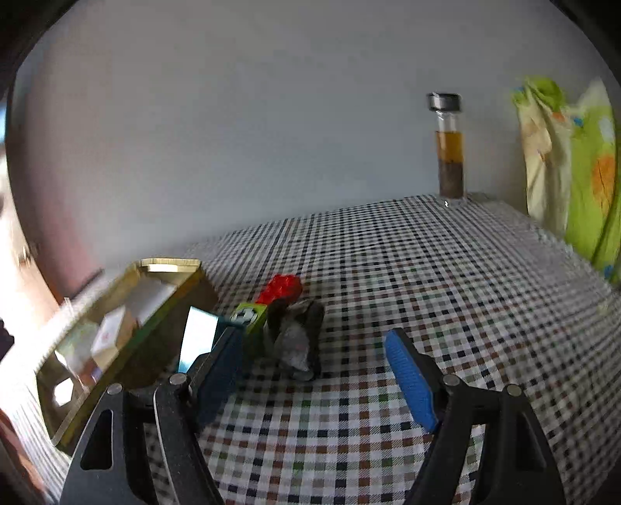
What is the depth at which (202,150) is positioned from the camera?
0.410m

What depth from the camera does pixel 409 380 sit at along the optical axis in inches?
3.15

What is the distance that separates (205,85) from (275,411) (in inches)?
21.04

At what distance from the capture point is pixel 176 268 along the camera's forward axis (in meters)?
0.296

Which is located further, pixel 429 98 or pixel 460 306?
pixel 429 98

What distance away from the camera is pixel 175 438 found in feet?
0.137

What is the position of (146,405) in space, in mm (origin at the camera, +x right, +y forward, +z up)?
(-57, 56, -47)

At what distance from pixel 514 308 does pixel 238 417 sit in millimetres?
262

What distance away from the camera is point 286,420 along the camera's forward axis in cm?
14.1

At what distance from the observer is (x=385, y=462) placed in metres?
0.103

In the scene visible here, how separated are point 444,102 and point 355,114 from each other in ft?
0.554

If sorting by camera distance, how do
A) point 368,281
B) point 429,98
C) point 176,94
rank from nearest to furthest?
1. point 368,281
2. point 429,98
3. point 176,94

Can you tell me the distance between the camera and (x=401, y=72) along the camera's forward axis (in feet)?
1.042

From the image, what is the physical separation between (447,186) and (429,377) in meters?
0.415

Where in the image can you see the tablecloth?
(427, 272)

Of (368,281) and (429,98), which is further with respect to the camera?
(429,98)

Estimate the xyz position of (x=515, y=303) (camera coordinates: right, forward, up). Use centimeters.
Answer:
(20.1, 17.2, -3.6)

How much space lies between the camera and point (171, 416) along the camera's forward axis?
49 mm
